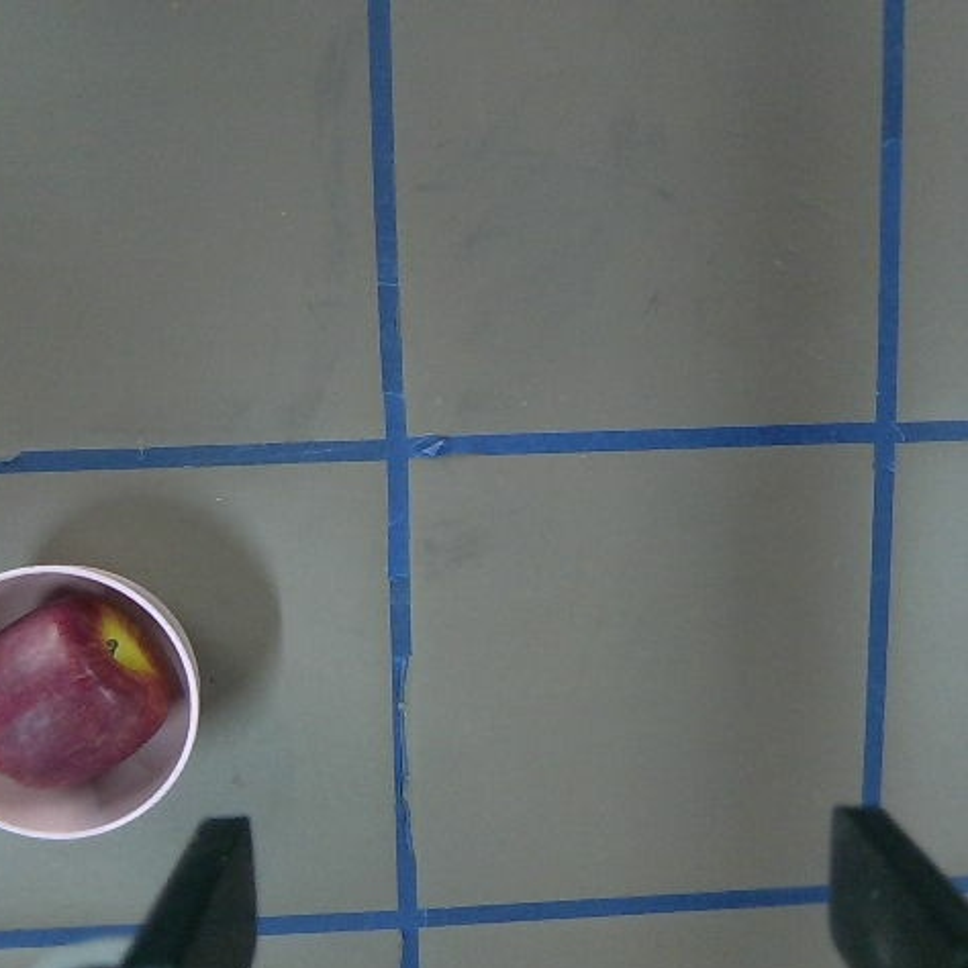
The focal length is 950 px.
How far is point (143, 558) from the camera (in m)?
0.446
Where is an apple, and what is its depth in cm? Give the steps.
Location: (68, 689)
Endpoints: (15, 621), (112, 767)
Size in the image = √((112 - 15)² + (767 - 621)²) = 175 px
Real size ≈ 7.3 cm
Depth = focal length · real size / size in the image = 950 · 7.3 / 175 = 39.6 cm
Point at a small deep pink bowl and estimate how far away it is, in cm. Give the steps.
Location: (97, 807)
Endpoints: (54, 566), (54, 838)
Size in the image = 838 - 566 = 272 px
Real size ≈ 11.6 cm
Depth = focal length · real size / size in the image = 950 · 11.6 / 272 = 40.5 cm
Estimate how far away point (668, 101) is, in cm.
42.9
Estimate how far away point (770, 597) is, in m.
0.463
